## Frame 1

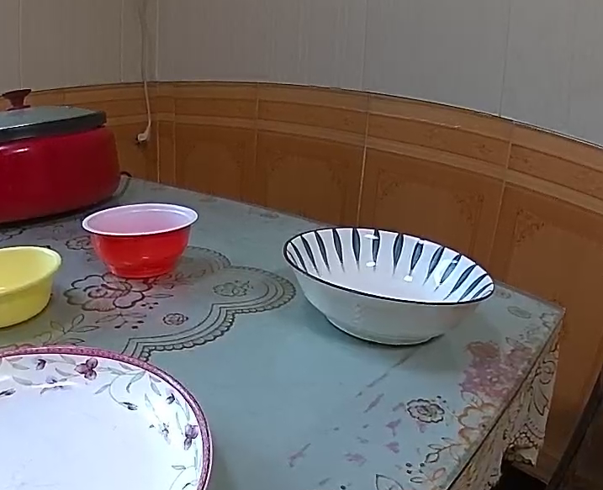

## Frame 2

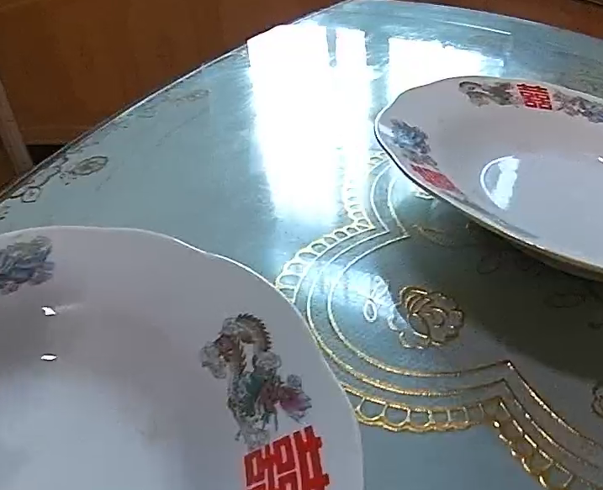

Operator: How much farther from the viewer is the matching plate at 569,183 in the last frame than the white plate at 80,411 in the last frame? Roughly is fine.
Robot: Close to 11 centimeters.
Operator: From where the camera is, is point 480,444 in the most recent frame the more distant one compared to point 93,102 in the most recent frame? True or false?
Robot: False
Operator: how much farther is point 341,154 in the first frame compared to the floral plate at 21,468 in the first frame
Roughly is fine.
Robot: Around 124 centimeters deeper.
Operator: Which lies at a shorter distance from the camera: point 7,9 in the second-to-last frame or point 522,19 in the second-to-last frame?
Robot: Point 522,19 in the second-to-last frame is nearer the lens.
